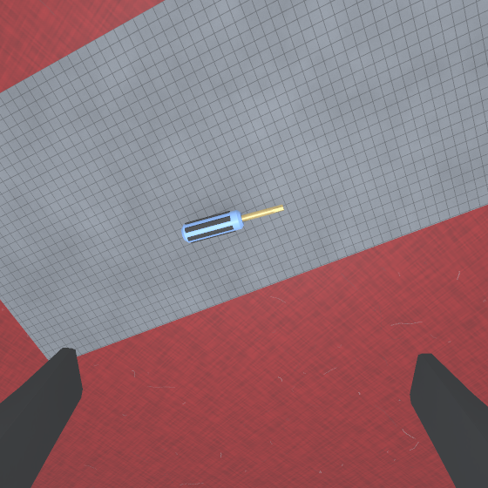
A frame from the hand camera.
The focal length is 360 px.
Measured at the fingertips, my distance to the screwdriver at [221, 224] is 25.8 centimetres.
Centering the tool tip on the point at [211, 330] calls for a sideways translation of 4.3 centimetres to the left.
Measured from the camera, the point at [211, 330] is 42.7 centimetres away.
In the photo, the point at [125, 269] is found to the left of the gripper.
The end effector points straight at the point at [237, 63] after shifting 1.0 centimetres to the left and 10.9 centimetres up.
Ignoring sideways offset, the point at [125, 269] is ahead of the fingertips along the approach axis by 28.0 centimetres.
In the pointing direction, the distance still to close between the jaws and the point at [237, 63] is 26.9 centimetres.
